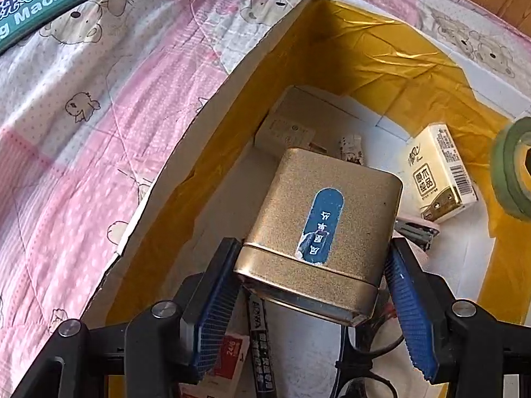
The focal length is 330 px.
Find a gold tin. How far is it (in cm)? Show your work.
Pixel: (319, 230)
Endpoints: (297, 310), (340, 160)
Size in pixels = √((340 − 297)² + (310 − 160)²) = 156 px
Physical size ≈ 5.5 cm
Distance from the camera = focal length × physical size / size in pixels = 330 × 5.5 / 156 = 11.6 cm
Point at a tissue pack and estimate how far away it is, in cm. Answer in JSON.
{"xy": [441, 171], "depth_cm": 25.7}
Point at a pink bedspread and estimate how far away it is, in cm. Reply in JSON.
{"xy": [42, 137], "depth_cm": 22.4}
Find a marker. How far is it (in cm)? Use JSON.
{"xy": [263, 360], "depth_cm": 19.2}
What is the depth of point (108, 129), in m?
0.26
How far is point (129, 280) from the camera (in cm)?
14.2
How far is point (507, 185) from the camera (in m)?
0.13
